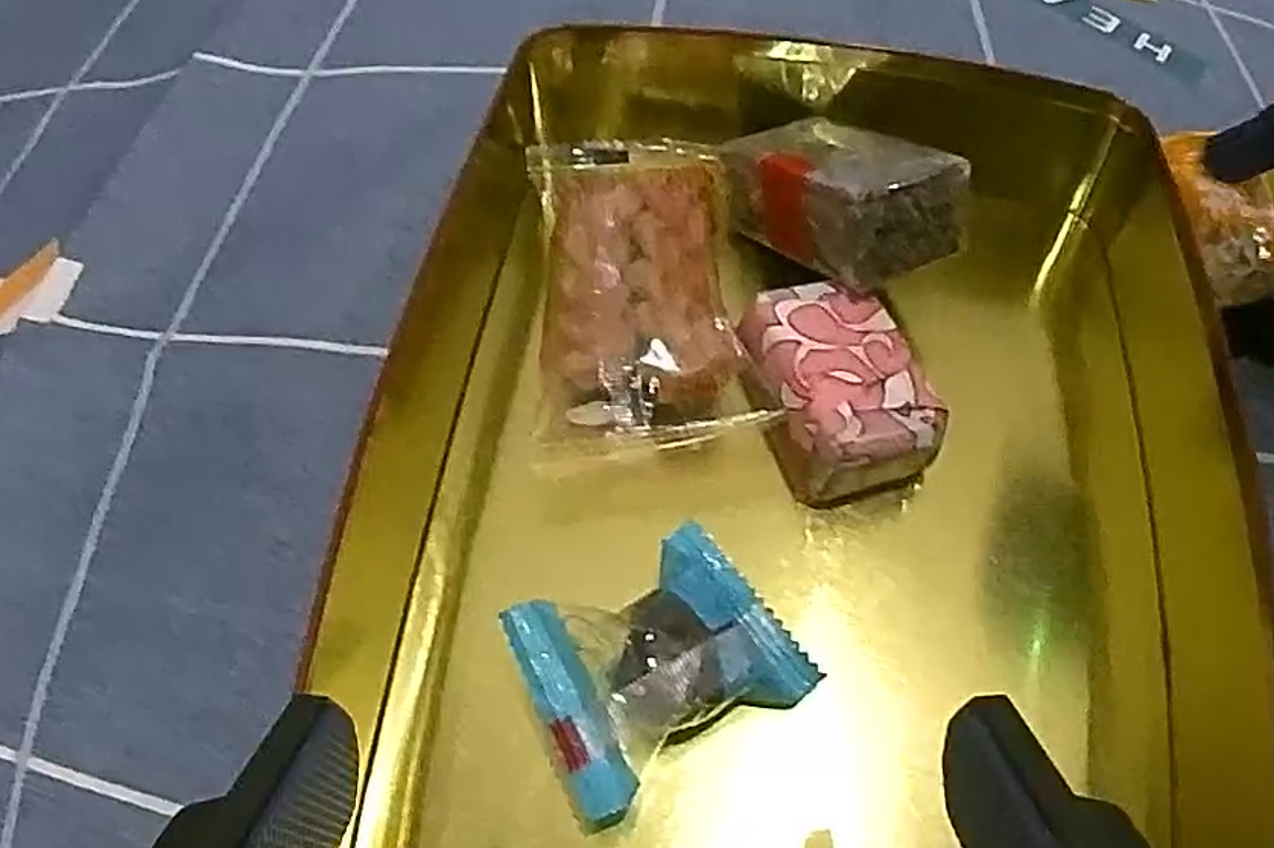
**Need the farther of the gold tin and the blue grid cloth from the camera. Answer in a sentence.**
Of the two, the gold tin and the blue grid cloth, the farther is the blue grid cloth.

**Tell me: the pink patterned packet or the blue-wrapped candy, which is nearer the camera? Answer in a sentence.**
Weighing the pink patterned packet against the blue-wrapped candy for camera distance, the nearer is the blue-wrapped candy.

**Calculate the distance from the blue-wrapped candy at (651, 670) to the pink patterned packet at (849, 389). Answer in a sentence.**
Measured in 3D, the distance from the blue-wrapped candy to the pink patterned packet is 7.7 cm.

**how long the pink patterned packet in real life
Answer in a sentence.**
Along its longest axis, the pink patterned packet measures 5.2 cm.

